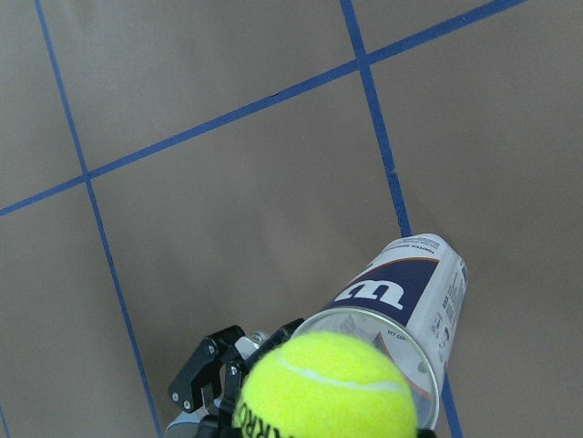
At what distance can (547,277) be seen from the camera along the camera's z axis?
34.3cm

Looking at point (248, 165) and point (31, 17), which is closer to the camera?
point (248, 165)

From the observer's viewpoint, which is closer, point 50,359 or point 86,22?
point 86,22

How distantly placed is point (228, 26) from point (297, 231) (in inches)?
8.79

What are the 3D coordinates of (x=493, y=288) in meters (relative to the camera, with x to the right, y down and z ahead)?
(0.174, 0.062, 0.363)

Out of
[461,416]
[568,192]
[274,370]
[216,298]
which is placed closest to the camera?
[274,370]

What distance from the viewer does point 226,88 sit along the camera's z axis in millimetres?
448

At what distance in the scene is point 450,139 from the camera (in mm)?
359

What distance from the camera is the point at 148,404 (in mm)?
583

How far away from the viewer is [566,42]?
0.313 meters

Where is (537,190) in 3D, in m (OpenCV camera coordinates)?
(0.198, -0.022, 0.337)

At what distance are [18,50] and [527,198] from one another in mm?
662

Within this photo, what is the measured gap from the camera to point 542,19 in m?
0.317

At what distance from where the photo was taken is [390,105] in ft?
1.236

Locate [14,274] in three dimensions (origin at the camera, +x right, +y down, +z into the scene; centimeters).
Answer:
(-45.3, 9.2, 68.3)

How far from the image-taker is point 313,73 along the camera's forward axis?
0.403 metres

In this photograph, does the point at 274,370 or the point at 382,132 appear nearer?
the point at 274,370

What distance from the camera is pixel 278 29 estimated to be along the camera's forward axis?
411 mm

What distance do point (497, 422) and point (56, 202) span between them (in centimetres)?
60.8

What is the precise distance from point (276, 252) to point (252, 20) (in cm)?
23.8

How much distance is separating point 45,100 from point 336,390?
1.992 feet

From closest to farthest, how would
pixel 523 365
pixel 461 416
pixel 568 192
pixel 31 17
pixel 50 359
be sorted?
pixel 568 192 → pixel 523 365 → pixel 461 416 → pixel 31 17 → pixel 50 359

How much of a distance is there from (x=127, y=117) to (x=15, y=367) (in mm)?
517
